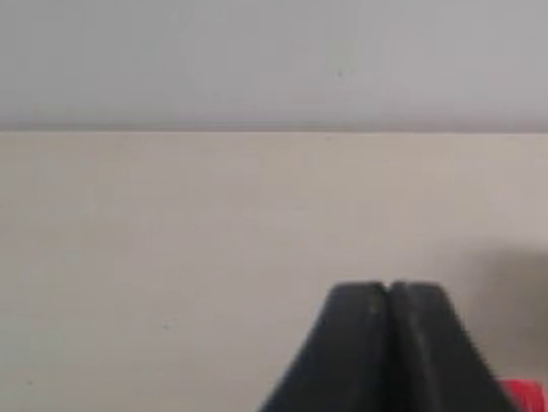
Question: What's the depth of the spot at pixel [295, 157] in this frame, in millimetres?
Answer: about 695 millimetres

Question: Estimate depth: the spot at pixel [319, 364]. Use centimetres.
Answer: about 9.6 centimetres

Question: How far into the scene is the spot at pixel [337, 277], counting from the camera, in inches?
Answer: about 22.2 inches

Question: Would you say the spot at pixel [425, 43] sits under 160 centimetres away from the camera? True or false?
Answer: true

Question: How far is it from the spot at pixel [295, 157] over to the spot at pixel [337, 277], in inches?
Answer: about 6.0 inches

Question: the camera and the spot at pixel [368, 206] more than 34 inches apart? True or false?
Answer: false

